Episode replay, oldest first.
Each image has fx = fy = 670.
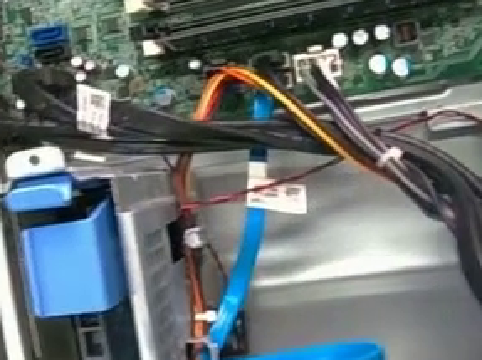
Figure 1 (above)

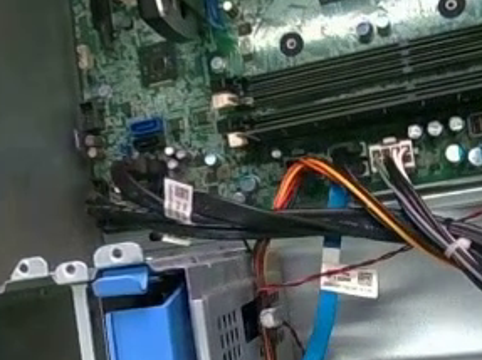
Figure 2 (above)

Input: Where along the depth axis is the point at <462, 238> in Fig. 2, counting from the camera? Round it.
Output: 0.27 metres
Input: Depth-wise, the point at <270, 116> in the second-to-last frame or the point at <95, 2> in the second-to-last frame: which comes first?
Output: the point at <270, 116> in the second-to-last frame
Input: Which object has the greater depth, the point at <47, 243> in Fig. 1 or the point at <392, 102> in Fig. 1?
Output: the point at <392, 102> in Fig. 1
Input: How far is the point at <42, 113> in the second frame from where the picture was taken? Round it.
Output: 0.32 metres
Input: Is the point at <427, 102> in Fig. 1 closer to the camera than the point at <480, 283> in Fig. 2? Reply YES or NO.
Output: NO
